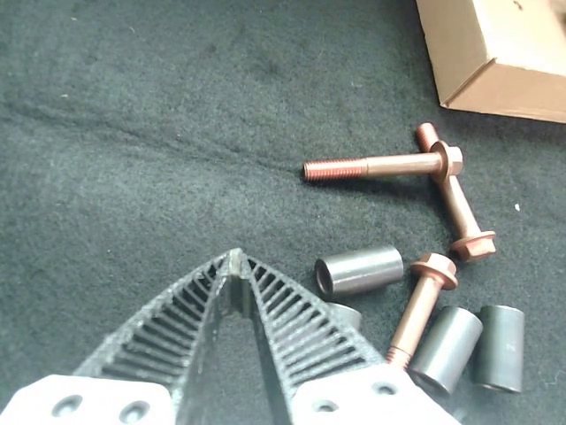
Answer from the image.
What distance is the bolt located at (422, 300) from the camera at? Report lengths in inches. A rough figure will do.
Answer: 7
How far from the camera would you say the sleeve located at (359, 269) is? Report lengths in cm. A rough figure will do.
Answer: 16
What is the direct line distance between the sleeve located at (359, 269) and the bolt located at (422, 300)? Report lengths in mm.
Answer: 32
